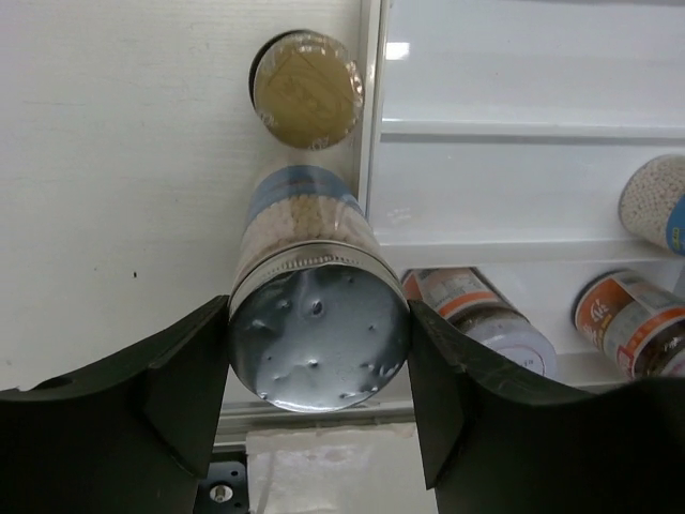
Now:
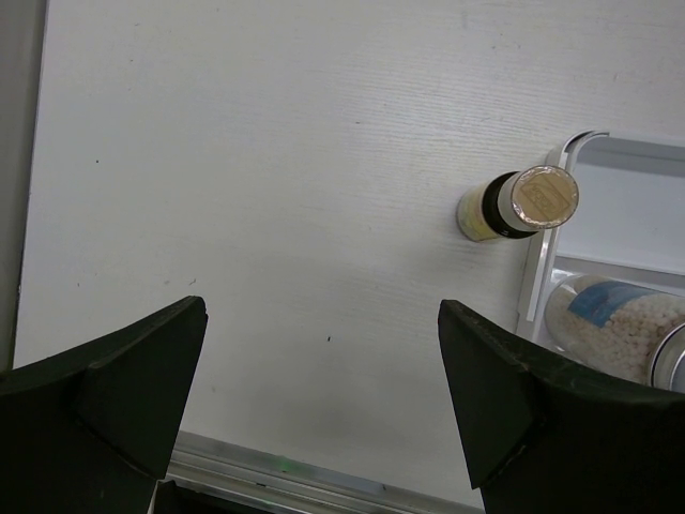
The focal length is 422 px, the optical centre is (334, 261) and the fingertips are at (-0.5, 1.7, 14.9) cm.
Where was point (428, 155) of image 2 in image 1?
out of view
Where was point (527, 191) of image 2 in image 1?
[279, 88]
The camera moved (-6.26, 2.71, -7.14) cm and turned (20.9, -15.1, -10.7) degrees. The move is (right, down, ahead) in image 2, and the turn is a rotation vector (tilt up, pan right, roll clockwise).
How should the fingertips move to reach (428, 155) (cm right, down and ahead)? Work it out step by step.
In image 1: out of view, so can't triangulate
Depth by eye ~ 33.2 cm
Right of the camera = (x - centre x) * depth / focal length = (428 - 334) * 33.2 / 422 = 7.4 cm
Down from the camera = (y - centre y) * depth / focal length = (155 - 261) * 33.2 / 422 = -8.3 cm
From the fingertips = (right, down, depth) - fingertips = (7.4, -8.3, 33.2) - (-0.5, 1.7, 14.9) = (7.9, -10.0, 18.3) cm
If I closed now, would that point be between the fingertips? no
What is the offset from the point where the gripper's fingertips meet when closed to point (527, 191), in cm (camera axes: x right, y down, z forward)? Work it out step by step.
In image 1: (279, 88)
Lens distortion: small
Corrected for the turn = (279, 88) rotated by (-20.9, 15.1, 10.7) degrees = (408, 254)
Disparity in x = 408 - 527 = -119 px
Pixels from centre = 408 - 334 = 74 px
Depth = (focal length * move right - pixels from centre * move ahead) / disparity = (422 * (-6.26) - 74 * (-7.14)) / (-119) = (-2641.72 - (-528.36)) / (-119) = -2113.36 / (-119) = 17.8 cm
Right of the camera = (x - centre x) * depth / focal length = (527 - 334) * 17.8 / 422 = 8.1 cm
Down from the camera = (y - centre y) * depth / focal length = (191 - 261) * 17.8 / 422 = -3.0 cm
From the fingertips = (right, down, depth) - fingertips = (8.1, -3.0, 17.8) - (-0.5, 1.7, 14.9) = (8.6, -4.7, 2.9) cm
If I closed now, would that point be between the fingertips? no
